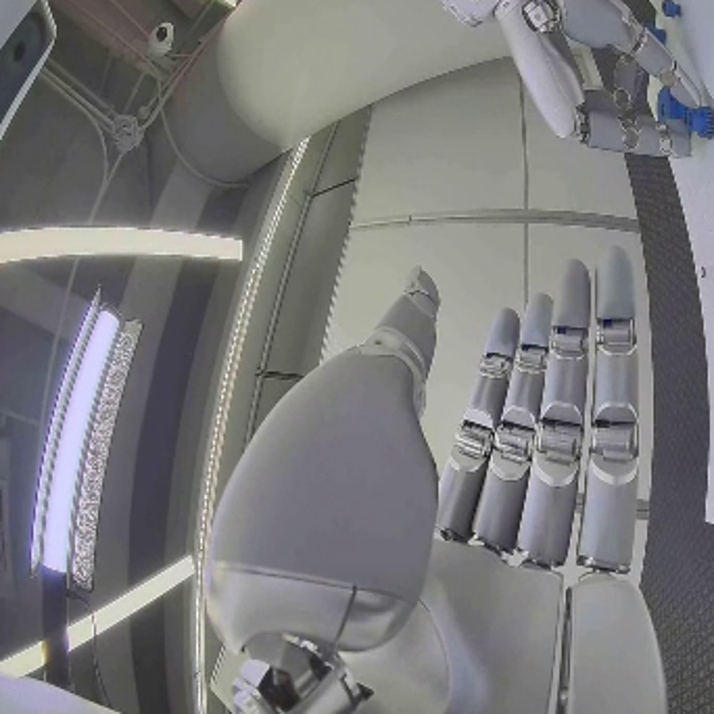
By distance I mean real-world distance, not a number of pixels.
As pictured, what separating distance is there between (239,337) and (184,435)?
2.081ft

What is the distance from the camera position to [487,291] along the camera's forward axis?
2.834 ft

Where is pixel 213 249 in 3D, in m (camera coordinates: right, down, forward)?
(-0.727, -0.428, 1.330)

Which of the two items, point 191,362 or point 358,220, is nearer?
point 358,220

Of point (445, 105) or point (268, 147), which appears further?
point (268, 147)

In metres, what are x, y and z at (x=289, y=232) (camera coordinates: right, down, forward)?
(-0.448, -0.632, 1.769)

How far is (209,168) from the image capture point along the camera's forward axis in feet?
5.01

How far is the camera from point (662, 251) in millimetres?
158

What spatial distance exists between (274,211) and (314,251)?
0.30m

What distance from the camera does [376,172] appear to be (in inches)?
47.59

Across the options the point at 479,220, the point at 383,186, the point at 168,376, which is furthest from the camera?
the point at 168,376

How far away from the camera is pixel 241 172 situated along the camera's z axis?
1.59 metres

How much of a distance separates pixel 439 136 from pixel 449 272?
539 mm

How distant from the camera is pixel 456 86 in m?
1.05

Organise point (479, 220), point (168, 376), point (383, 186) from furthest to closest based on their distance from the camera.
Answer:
point (168, 376)
point (383, 186)
point (479, 220)

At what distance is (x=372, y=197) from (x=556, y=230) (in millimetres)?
766

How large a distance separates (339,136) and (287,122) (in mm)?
691

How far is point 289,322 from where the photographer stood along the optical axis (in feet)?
5.61

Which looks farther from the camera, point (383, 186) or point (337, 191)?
point (337, 191)

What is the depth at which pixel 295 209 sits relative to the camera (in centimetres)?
177.2

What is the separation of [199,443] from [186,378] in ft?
1.32

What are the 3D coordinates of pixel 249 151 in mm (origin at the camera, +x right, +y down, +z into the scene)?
(-644, -927, 1445)

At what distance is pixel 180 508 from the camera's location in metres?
1.56
